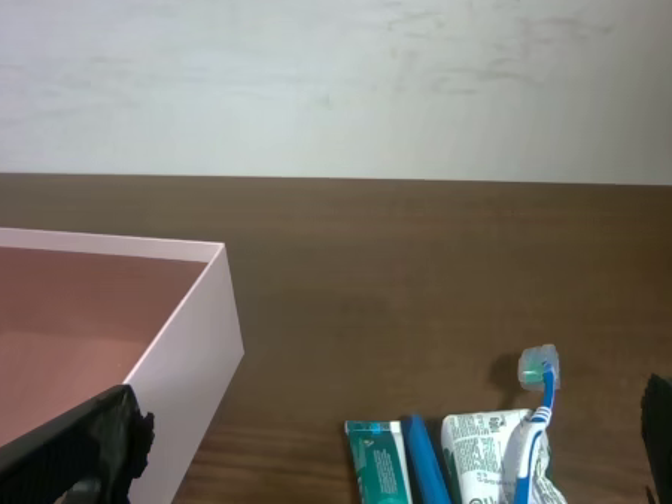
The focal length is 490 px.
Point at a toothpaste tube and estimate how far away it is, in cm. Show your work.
Location: (374, 437)
Edges: (355, 465), (404, 458)
Span in pixels = sqrt((404 - 355)^2 + (465 - 458)^2) = 49 px
Actual span: about 2.6 cm
Distance = focal length * actual span / span in pixels = 490 * 2.6 / 49 = 26.0 cm
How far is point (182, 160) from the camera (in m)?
0.632
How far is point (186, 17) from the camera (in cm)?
54.5
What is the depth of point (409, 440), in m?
0.273
